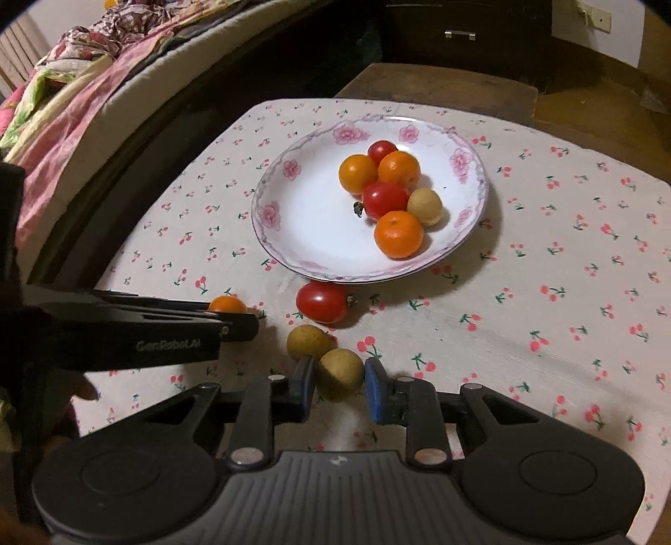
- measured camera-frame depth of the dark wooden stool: 351 mm
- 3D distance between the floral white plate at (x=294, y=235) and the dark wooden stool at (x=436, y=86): 313 mm
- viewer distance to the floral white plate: 245 mm
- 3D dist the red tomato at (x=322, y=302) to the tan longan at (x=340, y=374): 71 mm
